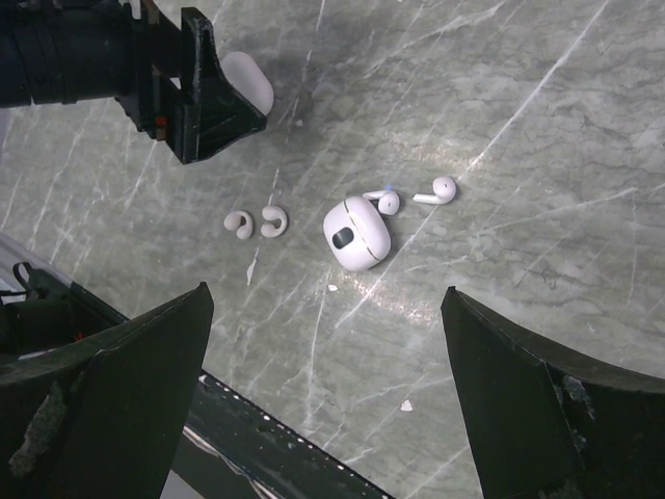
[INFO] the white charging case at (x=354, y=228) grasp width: 44mm
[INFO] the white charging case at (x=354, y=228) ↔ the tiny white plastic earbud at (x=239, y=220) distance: 128mm
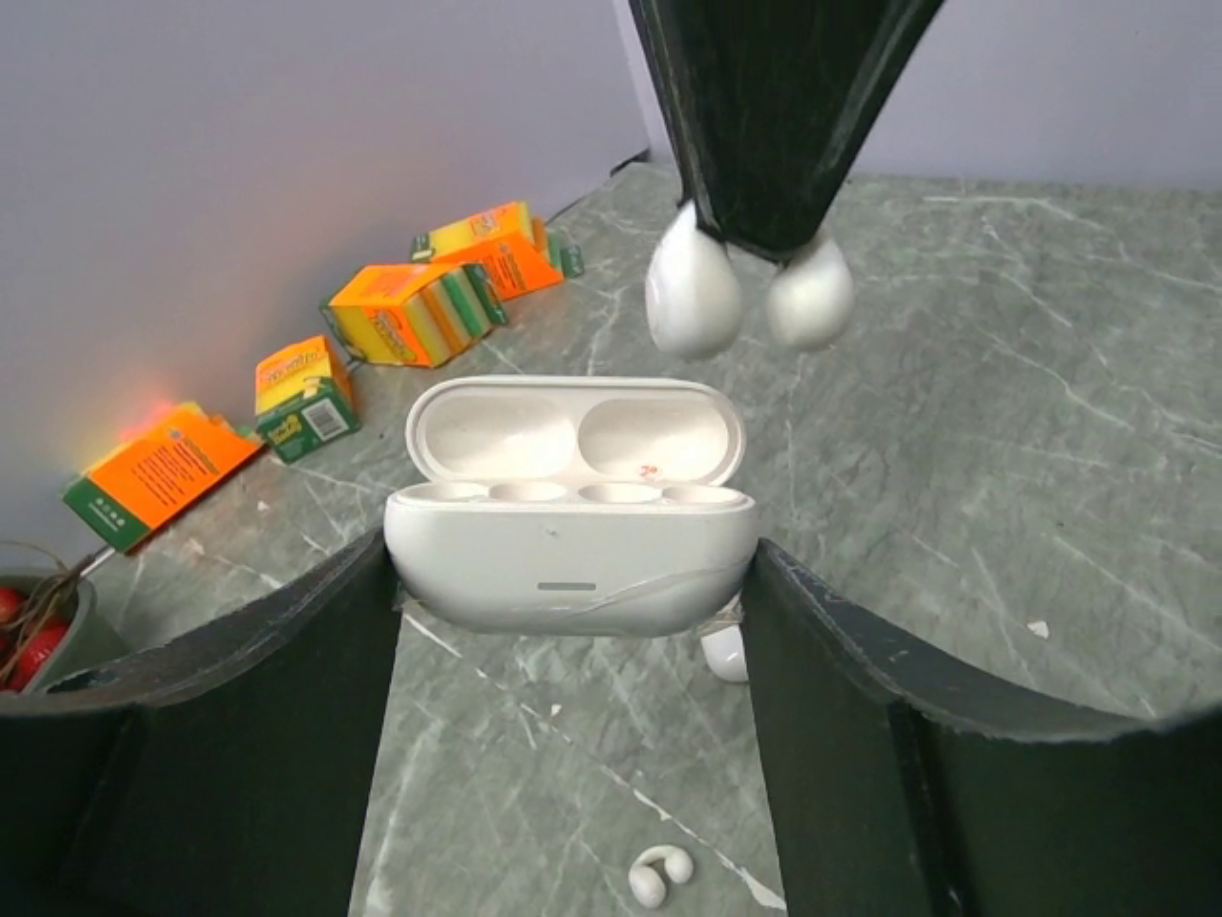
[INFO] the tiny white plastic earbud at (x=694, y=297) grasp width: 12mm
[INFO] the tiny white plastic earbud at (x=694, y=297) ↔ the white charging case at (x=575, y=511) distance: 45mm
